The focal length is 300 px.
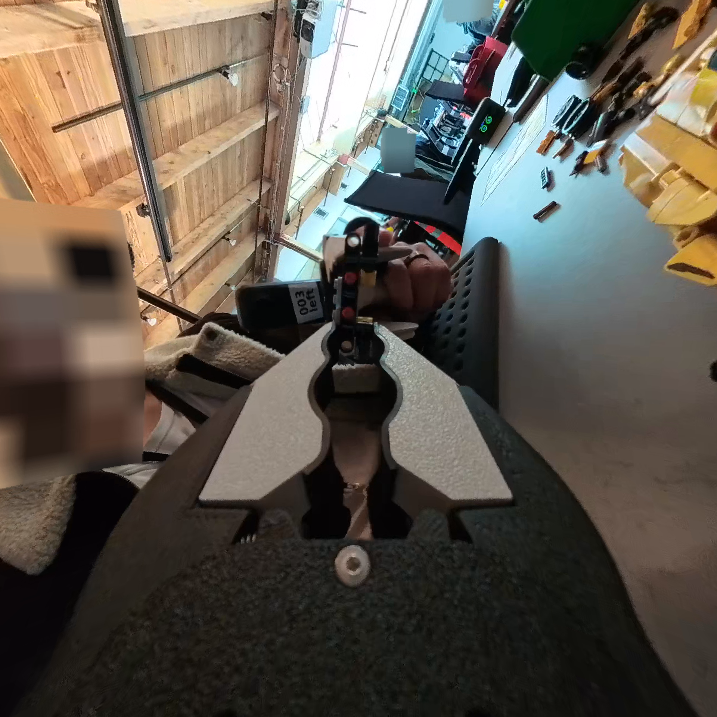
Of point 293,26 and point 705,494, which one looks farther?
point 293,26

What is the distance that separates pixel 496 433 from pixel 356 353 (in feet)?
0.25

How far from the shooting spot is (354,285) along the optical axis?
0.449ft

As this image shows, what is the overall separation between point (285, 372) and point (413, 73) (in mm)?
6786

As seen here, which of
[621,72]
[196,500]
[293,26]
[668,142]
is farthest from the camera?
[293,26]

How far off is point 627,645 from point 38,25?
332.2 centimetres

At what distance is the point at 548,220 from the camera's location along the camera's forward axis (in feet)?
0.93

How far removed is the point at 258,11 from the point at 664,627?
4.91 meters

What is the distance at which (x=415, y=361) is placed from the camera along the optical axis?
106 mm

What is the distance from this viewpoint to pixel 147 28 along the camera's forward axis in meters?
2.21

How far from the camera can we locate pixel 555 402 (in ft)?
0.58

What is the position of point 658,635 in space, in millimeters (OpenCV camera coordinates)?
(94, 87, 94)

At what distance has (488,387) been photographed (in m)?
0.23

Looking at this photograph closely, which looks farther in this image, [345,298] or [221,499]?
[345,298]

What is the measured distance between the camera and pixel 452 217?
1133 mm

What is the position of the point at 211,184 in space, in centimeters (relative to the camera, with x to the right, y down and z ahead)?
(-201.3, -238.6, 412.0)

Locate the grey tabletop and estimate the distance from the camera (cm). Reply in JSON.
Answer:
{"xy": [582, 310], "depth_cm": 19.0}

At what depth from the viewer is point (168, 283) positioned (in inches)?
153.56
